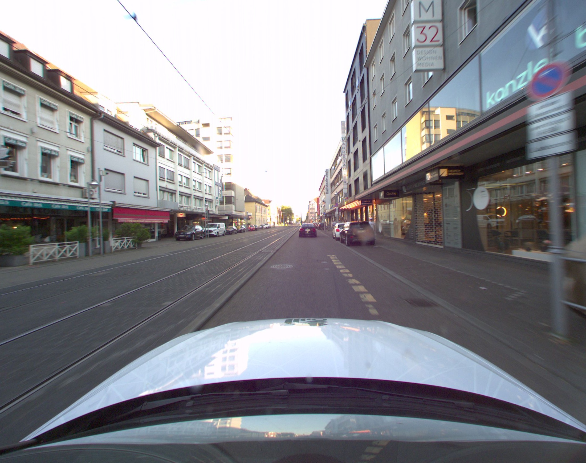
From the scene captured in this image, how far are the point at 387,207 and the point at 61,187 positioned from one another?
25.2m

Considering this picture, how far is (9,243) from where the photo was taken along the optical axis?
12.1 m

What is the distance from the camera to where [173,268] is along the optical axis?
361 inches

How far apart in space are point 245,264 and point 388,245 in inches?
367

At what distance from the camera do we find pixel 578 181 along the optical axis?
597 cm

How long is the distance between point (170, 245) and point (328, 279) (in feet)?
66.3

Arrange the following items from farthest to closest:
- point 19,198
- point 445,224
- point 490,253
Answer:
1. point 19,198
2. point 445,224
3. point 490,253

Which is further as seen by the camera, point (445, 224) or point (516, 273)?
point (445, 224)

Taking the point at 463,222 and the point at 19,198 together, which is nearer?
the point at 463,222

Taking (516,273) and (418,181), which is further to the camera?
(418,181)

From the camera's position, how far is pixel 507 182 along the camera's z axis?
461 inches

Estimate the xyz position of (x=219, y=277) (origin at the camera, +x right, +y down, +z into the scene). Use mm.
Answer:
(-1959, 1202, 7101)

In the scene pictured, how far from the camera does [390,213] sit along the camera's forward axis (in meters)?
19.7

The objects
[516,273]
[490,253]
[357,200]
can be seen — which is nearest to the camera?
[516,273]

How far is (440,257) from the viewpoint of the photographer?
31.8 ft

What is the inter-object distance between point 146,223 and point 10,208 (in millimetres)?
13568

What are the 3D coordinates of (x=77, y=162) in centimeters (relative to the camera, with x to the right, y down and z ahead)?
(-1553, -496, 1908)

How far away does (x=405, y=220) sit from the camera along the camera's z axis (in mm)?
23475

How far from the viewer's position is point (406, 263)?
8938mm

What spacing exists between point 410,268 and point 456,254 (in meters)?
3.48

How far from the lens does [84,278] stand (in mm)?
8002

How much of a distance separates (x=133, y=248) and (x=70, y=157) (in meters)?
7.48

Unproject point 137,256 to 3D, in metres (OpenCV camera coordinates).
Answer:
(-8.74, 1.35, 15.02)
